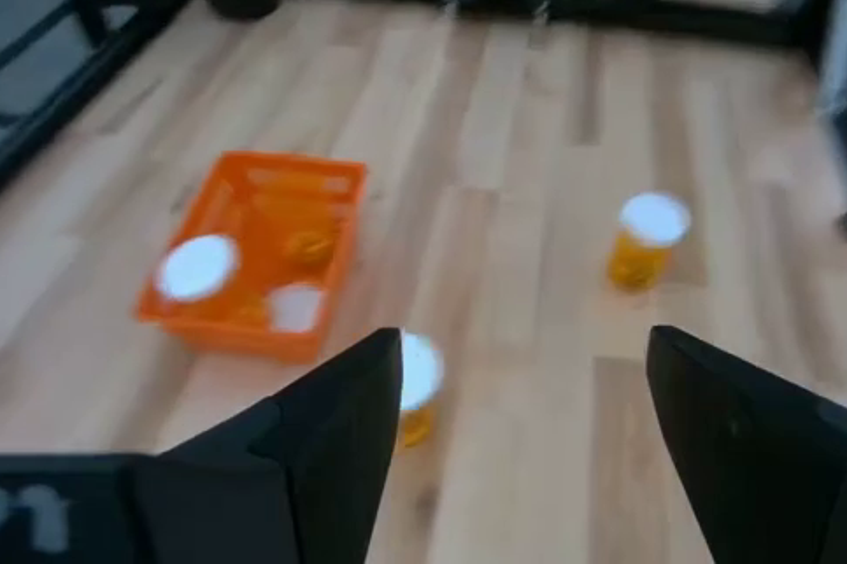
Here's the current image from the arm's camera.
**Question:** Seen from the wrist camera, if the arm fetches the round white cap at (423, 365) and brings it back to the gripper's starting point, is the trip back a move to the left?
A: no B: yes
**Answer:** A: no

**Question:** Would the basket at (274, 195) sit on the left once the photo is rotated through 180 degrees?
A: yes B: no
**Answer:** B: no

